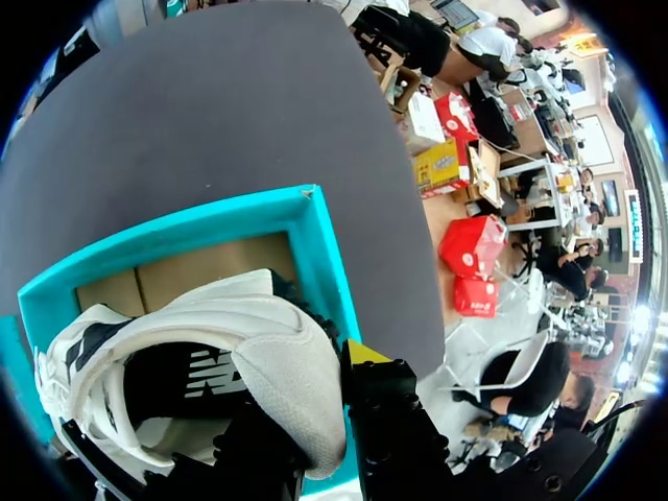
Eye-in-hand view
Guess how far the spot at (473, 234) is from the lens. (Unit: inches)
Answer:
46.2 in
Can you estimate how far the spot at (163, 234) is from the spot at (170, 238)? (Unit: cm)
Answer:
2.0 cm
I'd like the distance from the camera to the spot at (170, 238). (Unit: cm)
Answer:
14.0 cm
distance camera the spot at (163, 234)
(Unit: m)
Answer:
0.122 m
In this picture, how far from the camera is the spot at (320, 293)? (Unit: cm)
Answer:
18.9 cm
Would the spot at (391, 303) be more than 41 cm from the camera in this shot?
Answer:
no
